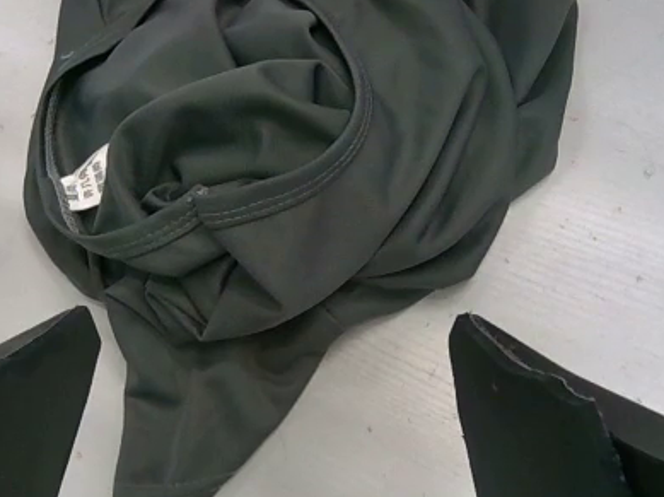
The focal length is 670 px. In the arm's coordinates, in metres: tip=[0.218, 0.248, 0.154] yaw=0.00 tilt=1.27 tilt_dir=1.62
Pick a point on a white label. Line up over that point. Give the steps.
White label: at (84, 185)
Where the gripper would land: (342, 417)
Offset right in the picture ~ -0.105 m
Offset up in the picture ~ 0.094 m
Picture right, in the arm's axes = (cos(yaw), sin(yaw)) = (cos(0.00), sin(0.00)) = (1.000, 0.000)
Picture up, in the arm's axes = (-sin(yaw), cos(yaw)) = (0.000, 1.000)
Move = offset right * picture right + offset up * picture up = -0.105 * (1.000, 0.000) + 0.094 * (0.000, 1.000) = (-0.105, 0.094) m
New position = tip + move = (0.218, 0.248) + (-0.105, 0.094) = (0.113, 0.342) m
Distance to move = sqrt((-0.105)**2 + 0.094**2) = 0.141 m
Lined up before the move (within 0.02 m)? 0.141 >= 0.02, so no
